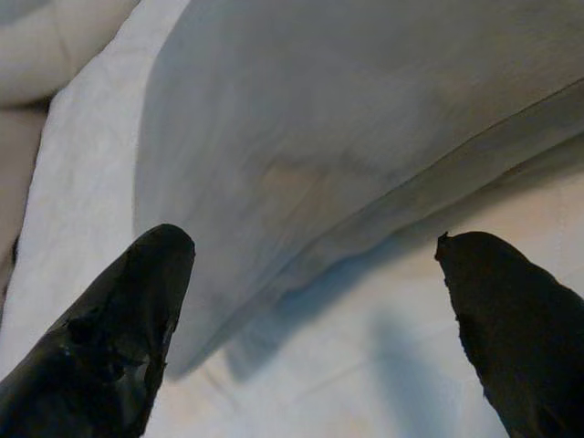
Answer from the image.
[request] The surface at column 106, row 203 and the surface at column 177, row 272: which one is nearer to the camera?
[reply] The surface at column 177, row 272
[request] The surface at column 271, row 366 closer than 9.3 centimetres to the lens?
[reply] No
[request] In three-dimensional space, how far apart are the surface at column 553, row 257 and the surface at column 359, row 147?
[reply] ~10.9 centimetres
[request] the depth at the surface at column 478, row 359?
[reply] ~8.3 centimetres
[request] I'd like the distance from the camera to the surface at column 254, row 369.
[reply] ~23.8 centimetres
